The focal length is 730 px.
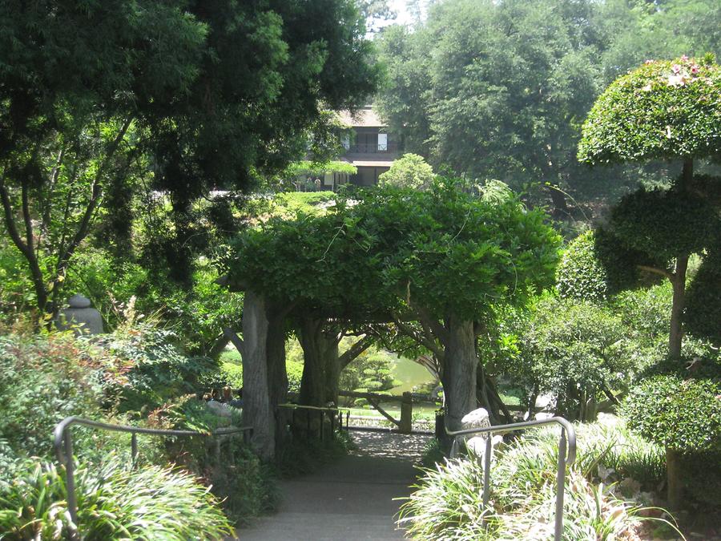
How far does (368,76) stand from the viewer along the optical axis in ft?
34.2

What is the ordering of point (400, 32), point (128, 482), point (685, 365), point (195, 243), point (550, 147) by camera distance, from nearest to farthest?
point (128, 482) < point (685, 365) < point (195, 243) < point (550, 147) < point (400, 32)

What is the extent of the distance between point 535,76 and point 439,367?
20.3m

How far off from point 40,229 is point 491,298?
7.34 metres

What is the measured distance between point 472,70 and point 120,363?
26.0 metres

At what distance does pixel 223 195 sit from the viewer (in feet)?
36.0

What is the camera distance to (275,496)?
27.7 feet

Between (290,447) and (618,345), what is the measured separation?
5.44m

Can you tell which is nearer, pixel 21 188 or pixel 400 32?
pixel 21 188

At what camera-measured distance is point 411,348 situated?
13625 mm

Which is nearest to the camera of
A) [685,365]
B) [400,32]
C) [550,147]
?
[685,365]

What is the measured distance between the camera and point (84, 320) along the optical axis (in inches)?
312

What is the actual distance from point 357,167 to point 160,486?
37266 mm

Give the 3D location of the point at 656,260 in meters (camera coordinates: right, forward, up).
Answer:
(2.95, 7.25, 0.10)

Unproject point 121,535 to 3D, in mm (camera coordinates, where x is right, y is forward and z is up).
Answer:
(-1362, 4152, -1510)

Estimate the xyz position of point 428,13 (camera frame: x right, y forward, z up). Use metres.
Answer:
(3.51, 37.81, 13.34)

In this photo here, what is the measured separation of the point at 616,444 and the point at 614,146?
2.96 m

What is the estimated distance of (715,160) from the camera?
6.77m

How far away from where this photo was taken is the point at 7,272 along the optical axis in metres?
11.1

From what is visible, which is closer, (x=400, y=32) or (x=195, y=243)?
(x=195, y=243)

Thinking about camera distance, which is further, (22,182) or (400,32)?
(400,32)

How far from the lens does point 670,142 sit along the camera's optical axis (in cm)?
640

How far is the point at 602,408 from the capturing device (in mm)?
14211
